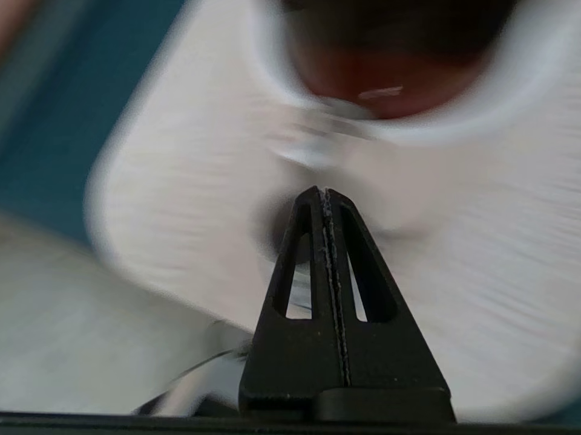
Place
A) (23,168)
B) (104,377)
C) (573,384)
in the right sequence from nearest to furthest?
(573,384) → (23,168) → (104,377)

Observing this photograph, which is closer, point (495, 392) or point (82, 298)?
point (495, 392)

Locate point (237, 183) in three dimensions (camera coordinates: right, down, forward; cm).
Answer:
(-7.4, -4.8, 54.6)

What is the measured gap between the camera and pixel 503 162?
500 millimetres

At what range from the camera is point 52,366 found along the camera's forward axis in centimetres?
133.8

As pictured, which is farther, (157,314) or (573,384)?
(157,314)

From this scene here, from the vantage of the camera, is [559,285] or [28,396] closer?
[559,285]

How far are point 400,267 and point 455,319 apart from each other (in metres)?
0.085

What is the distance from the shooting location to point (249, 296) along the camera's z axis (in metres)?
0.489

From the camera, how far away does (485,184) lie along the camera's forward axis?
49.5 cm

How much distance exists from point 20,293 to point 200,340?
752 millimetres

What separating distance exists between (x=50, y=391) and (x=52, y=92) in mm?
988

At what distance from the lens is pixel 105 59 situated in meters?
1.042

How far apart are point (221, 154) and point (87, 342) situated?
1119 mm

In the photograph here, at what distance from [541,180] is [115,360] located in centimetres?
132.9

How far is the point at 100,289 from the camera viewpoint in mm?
1394

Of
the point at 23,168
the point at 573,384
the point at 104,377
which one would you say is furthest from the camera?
the point at 104,377

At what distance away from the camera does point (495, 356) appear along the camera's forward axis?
0.430 meters

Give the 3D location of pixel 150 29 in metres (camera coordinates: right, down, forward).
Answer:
(-0.372, -0.503, 1.034)

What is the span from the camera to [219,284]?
504mm

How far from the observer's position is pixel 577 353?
1.368 ft

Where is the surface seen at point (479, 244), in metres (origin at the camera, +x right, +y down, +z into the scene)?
(0.229, 0.033, 0.474)

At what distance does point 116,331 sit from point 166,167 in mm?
987
